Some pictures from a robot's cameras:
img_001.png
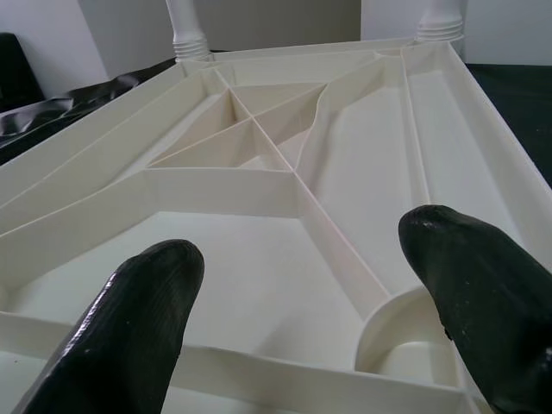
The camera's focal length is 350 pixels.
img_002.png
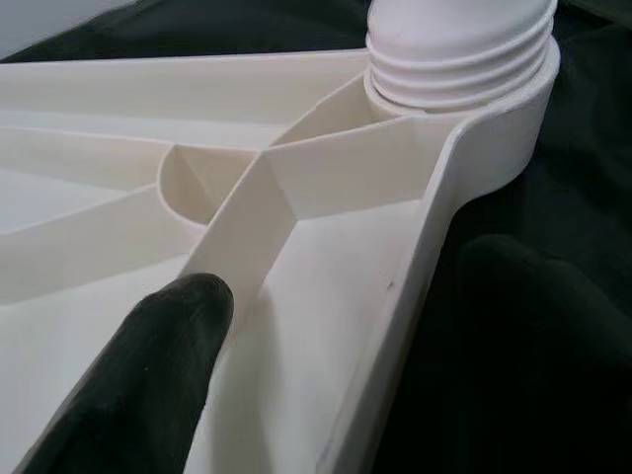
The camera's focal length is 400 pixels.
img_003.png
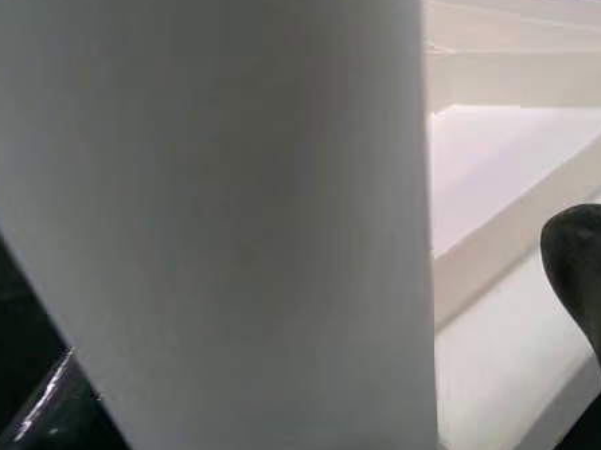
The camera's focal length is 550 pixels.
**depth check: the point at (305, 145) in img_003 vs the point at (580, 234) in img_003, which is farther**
the point at (580, 234) in img_003

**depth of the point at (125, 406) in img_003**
around 6.4 centimeters

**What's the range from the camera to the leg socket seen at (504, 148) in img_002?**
around 11.4 centimeters

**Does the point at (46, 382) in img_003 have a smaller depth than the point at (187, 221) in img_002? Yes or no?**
yes

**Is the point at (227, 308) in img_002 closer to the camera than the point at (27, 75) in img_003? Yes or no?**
no

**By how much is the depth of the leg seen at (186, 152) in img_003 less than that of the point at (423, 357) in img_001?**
6.6 centimeters

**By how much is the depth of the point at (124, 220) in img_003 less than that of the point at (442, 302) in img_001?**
2.9 centimeters

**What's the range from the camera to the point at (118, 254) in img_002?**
around 15.6 centimeters

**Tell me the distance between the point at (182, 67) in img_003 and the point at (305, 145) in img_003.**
around 1.3 centimeters

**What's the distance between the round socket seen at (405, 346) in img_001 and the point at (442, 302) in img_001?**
around 4.5 centimeters

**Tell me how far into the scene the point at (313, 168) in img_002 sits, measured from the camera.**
around 13.6 centimeters

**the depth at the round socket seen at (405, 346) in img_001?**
around 12.0 centimeters

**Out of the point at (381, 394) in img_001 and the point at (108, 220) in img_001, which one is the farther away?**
the point at (108, 220) in img_001

